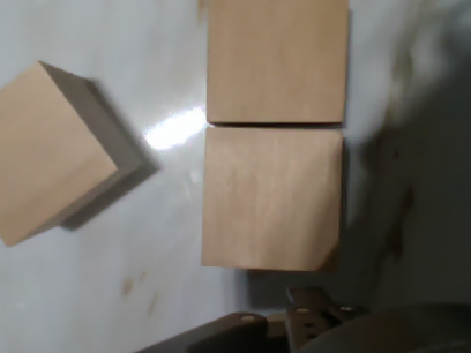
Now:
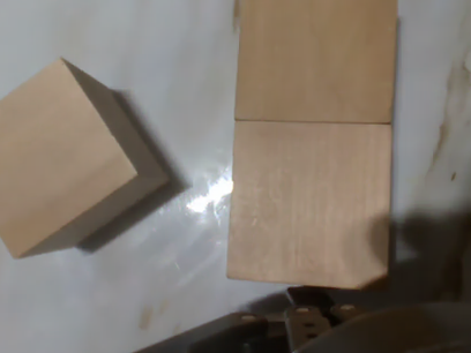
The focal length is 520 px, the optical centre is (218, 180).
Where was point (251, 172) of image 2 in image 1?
[220, 168]
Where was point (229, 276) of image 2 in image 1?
[203, 263]
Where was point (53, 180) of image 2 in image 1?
[39, 178]
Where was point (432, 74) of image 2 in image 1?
[380, 63]
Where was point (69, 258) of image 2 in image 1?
[53, 237]
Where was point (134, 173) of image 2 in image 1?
[114, 168]
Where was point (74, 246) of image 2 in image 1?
[57, 225]
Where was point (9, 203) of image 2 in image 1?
[0, 200]
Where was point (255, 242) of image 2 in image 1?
[225, 230]
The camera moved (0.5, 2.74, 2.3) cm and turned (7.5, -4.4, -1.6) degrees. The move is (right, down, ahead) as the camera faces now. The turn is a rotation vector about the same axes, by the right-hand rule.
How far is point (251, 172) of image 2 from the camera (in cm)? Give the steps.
Same point in image 1: (220, 168)
Lens distortion: small
Corrected for the turn = (220, 168) rotated by (-7.5, 4.4, 1.6) degrees = (260, 237)
Parallax in y = 237 - 172 = 65 px
Pixels from centre = 237 - 180 = 57 px
Depth = (focal length * move down - pixels from centre * move ahead) / parallax = (520 * 2.74 - 57 * 2.3) / 65 = (1424.8 - 131.1) / 65 = 1293.7 / 65 = 19.9 cm
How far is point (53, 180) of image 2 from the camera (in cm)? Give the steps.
Same point in image 1: (39, 178)
Lens distortion: small
Corrected for the turn = (39, 178) rotated by (-7.5, 4.4, 1.6) degrees = (81, 241)
Parallax in y = 241 - 180 = 61 px
Pixels from centre = 241 - 180 = 61 px
Depth = (focal length * move down - pixels from centre * move ahead) / parallax = (520 * 2.74 - 61 * 2.3) / 61 = (1424.8 - 140.3) / 61 = 1284.5 / 61 = 21.1 cm
